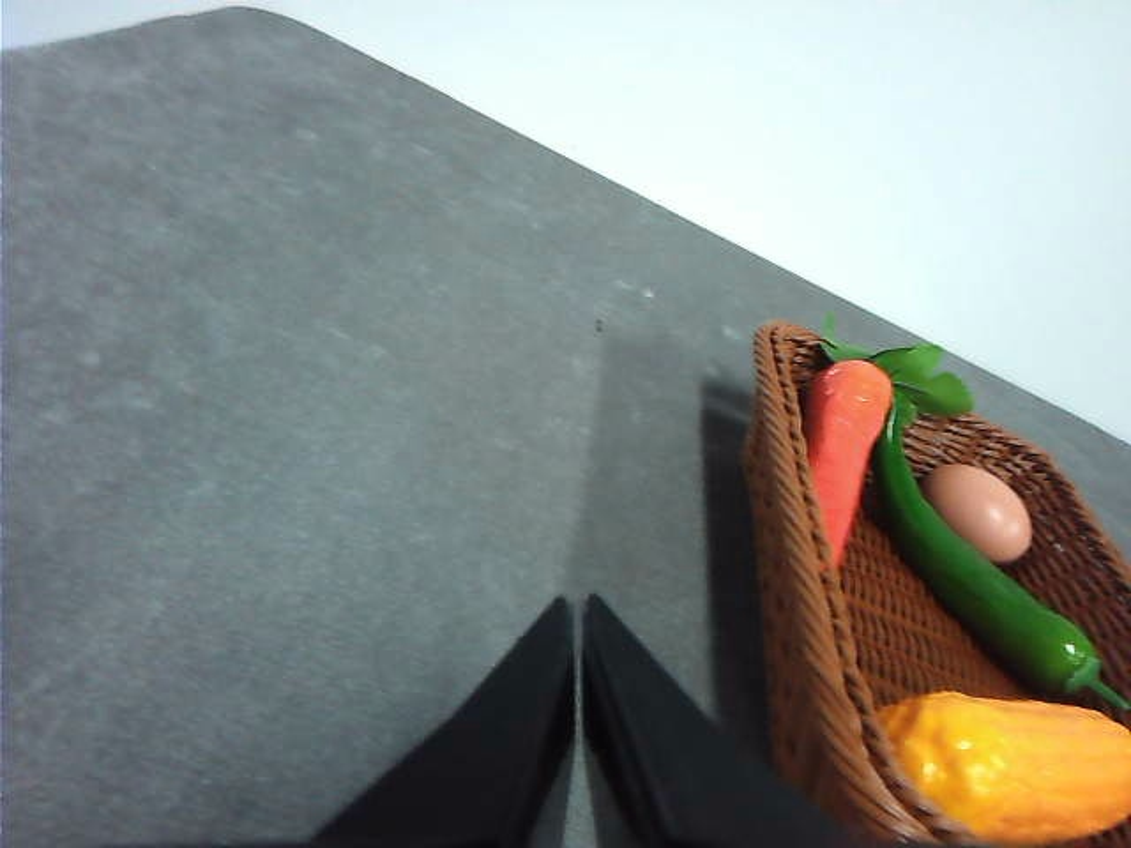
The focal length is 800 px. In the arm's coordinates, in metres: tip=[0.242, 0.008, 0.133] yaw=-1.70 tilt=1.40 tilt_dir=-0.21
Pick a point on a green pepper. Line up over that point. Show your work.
Green pepper: pixel (972, 592)
Spot straight below the gripper: below the image
Offset right in the image ≈ 0.230 m
Offset up in the image ≈ 0.185 m
Image right, in the arm's axes = (cos(yaw), sin(yaw)) = (cos(-1.70), sin(-1.70)) = (-0.129, -0.992)
Image up, in the arm's axes = (-sin(yaw), cos(yaw)) = (0.992, -0.129)
Move = offset right × image right + offset up × image up = 0.230 × (-0.129, -0.992) + 0.185 × (0.992, -0.129) = (0.154, -0.252) m
New position = tip + move = (0.242, 0.008) + (0.154, -0.252) = (0.396, -0.244) m
Distance to move = √(0.154² + (-0.252)²) = 0.295 m
Lined up already (within 0.02 m)? 0.295 ≥ 0.02, so no
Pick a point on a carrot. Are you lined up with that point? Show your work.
Carrot: pixel (840, 444)
Spot straight below the gripper: below the image
Offset right in the image ≈ 0.157 m
Offset up in the image ≈ 0.228 m
Image right, in the arm's axes = (cos(yaw), sin(yaw)) = (cos(-1.70), sin(-1.70)) = (-0.129, -0.992)
Image up, in the arm's axes = (-sin(yaw), cos(yaw)) = (0.992, -0.129)
Move = offset right × image right + offset up × image up = 0.157 × (-0.129, -0.992) + 0.228 × (0.992, -0.129) = (0.206, -0.185) m
New position = tip + move = (0.242, 0.008) + (0.206, -0.185) = (0.448, -0.177) m
Distance to move = √(0.206² + (-0.185)²) = 0.277 m
Lined up (within 0.02 m)? 0.277 ≥ 0.02, so no
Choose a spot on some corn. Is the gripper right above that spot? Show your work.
Corn: pixel (1017, 765)
Spot straight below the gripper: below the image
Offset right in the image ≈ 0.167 m
Offset up in the image ≈ 0.063 m
Image right, in the arm's axes = (cos(yaw), sin(yaw)) = (cos(-1.70), sin(-1.70)) = (-0.129, -0.992)
Image up, in the arm's axes = (-sin(yaw), cos(yaw)) = (0.992, -0.129)
Move = offset right × image right + offset up × image up = 0.167 × (-0.129, -0.992) + 0.063 × (0.992, -0.129) = (0.041, -0.174) m
New position = tip + move = (0.242, 0.008) + (0.041, -0.174) = (0.283, -0.166) m
Distance to move = √(0.041² + (-0.174)²) = 0.179 m
Lined up (within 0.02 m)? 0.179 ≥ 0.02, so no
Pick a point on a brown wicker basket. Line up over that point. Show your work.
Brown wicker basket: pixel (804, 585)
Spot straight below the gripper: below the image
Offset right in the image ≈ 0.100 m
Offset up in the image ≈ 0.104 m
Image right, in the arm's axes = (cos(yaw), sin(yaw)) = (cos(-1.70), sin(-1.70)) = (-0.129, -0.992)
Image up, in the arm's axes = (-sin(yaw), cos(yaw)) = (0.992, -0.129)
Move = offset right × image right + offset up × image up = 0.100 × (-0.129, -0.992) + 0.104 × (0.992, -0.129) = (0.090, -0.113) m
New position = tip + move = (0.242, 0.008) + (0.090, -0.113) = (0.332, -0.105) m
Distance to move = √(0.090² + (-0.113)²) = 0.144 m
Lined up already (within 0.02 m)? 0.144 ≥ 0.02, so no
